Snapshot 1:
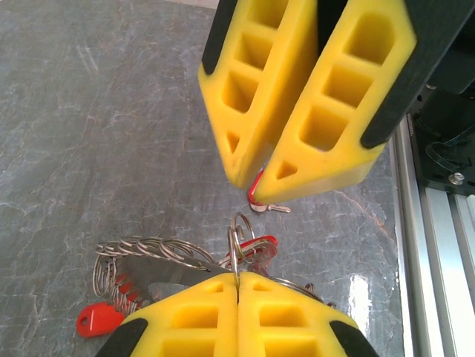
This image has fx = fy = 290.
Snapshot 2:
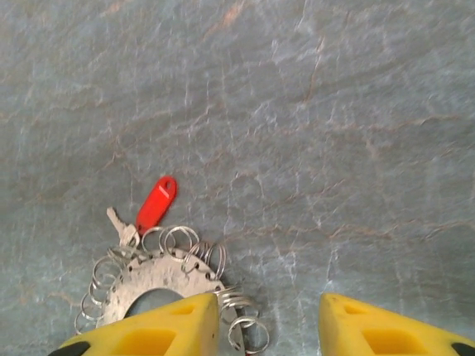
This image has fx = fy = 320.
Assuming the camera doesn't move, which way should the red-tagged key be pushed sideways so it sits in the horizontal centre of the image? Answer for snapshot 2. right
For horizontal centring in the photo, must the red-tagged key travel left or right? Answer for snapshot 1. right
